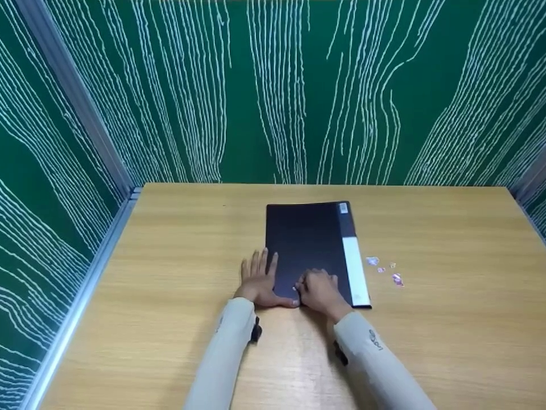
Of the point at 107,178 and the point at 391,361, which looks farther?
the point at 107,178

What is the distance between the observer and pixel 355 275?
71.4 cm

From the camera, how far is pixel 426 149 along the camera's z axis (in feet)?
2.744

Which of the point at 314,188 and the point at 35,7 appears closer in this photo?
the point at 35,7

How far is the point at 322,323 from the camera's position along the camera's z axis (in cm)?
64.9

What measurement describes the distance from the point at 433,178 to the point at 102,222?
995mm

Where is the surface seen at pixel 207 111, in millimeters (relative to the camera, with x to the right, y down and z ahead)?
(-168, -238, 758)

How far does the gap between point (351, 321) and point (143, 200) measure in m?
0.692

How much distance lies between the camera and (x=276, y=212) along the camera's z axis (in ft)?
2.904

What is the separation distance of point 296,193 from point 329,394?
52.8 centimetres

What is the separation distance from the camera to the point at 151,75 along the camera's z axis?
692 mm

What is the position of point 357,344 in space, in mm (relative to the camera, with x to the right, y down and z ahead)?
(141, 234, 513)

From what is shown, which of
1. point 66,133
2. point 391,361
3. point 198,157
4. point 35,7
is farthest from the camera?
point 198,157

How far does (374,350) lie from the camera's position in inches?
19.51

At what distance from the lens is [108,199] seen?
3.043ft

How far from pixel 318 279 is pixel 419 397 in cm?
25.5

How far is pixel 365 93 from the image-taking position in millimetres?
708

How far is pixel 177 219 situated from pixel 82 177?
273mm

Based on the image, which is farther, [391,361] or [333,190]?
[333,190]

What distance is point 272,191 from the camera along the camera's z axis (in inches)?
36.63

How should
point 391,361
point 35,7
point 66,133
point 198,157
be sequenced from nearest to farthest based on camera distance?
point 391,361 → point 35,7 → point 66,133 → point 198,157

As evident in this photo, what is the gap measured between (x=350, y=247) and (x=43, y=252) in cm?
72.2

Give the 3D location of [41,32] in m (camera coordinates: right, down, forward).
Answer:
(-0.491, -0.366, 0.611)
